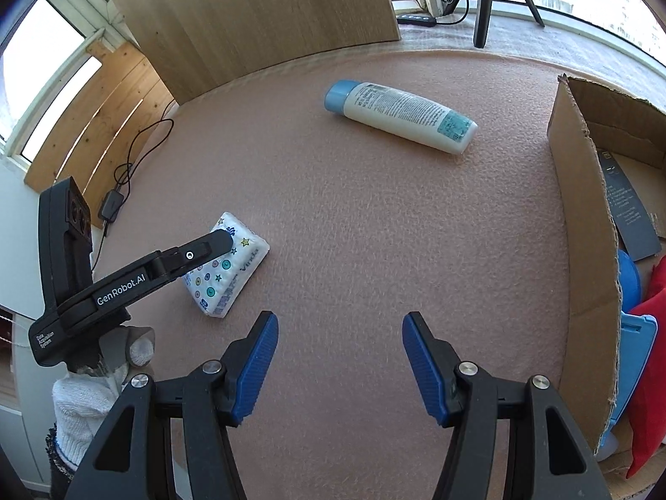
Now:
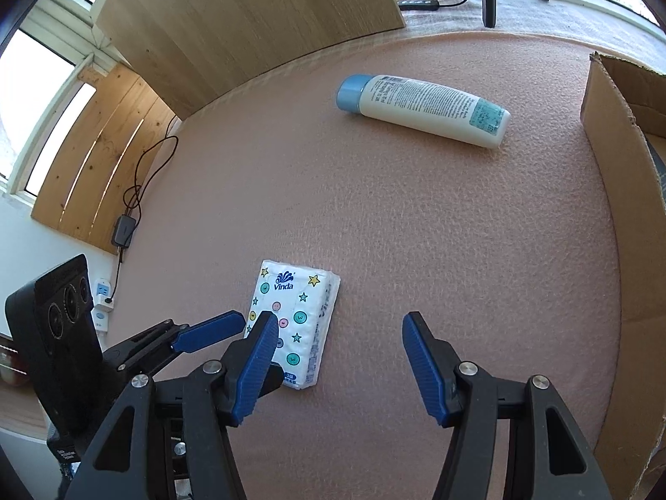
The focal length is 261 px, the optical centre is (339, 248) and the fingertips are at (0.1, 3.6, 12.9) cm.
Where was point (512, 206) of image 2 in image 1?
[468, 205]
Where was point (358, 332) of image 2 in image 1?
[319, 305]
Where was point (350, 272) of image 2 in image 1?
[317, 251]
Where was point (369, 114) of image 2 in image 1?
[352, 116]
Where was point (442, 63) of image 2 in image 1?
[426, 76]
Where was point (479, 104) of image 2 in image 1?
[449, 115]
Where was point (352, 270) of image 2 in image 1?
[319, 250]
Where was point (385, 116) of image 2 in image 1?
[364, 119]
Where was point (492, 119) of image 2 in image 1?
[458, 129]
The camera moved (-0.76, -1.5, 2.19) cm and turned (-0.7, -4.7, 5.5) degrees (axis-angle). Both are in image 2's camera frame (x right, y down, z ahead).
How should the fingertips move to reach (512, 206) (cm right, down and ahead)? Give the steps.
In image 1: (468, 205)
Lens distortion: too large to triangulate
Estimated depth ≈ 13.3 cm
Right of the camera ≈ 10.6 cm
Down from the camera ≈ -2.6 cm
From the fingertips = (right, down, depth) - fingertips = (10.6, -2.6, 13.3) - (0.1, 3.6, 12.9) = (10.5, -6.2, 0.4) cm
Is that point where the fingertips would close? no
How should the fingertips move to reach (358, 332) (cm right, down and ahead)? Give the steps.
In image 1: (319, 305)
Lens distortion: too large to triangulate
Estimated depth ≈ 15.6 cm
Right of the camera ≈ 1.2 cm
Down from the camera ≈ 5.2 cm
From the fingertips = (right, down, depth) - fingertips = (1.2, 5.2, 15.6) - (0.1, 3.6, 12.9) = (1.1, 1.6, 2.7) cm
Is that point where the fingertips would close? no
